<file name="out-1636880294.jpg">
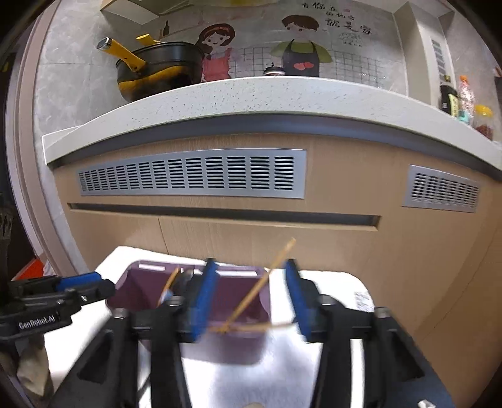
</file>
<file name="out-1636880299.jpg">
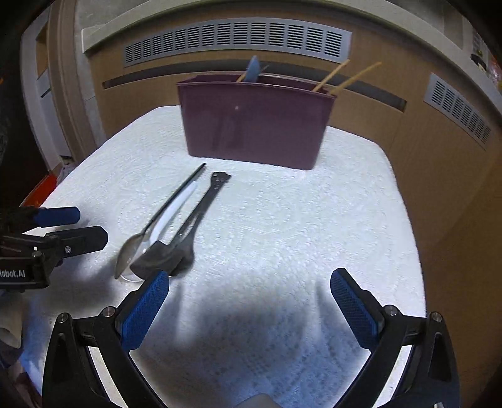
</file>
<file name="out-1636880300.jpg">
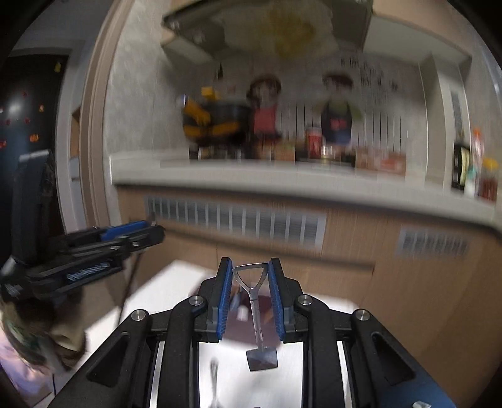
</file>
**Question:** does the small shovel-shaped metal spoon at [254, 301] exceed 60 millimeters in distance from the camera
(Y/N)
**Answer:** Y

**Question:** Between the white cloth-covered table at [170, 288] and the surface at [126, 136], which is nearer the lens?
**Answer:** The white cloth-covered table at [170, 288]

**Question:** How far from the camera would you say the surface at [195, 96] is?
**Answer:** Approximately 1027 millimeters

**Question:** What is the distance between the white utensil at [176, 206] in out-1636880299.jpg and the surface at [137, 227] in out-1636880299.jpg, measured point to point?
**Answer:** Approximately 46 millimeters

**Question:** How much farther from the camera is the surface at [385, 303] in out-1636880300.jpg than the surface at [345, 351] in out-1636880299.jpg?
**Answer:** 297 millimeters

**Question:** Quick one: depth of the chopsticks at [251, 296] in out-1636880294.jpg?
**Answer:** Approximately 191 millimeters

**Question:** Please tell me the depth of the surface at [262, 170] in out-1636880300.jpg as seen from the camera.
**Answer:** Approximately 415 millimeters

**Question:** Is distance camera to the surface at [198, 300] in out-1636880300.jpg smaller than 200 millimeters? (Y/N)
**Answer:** Y

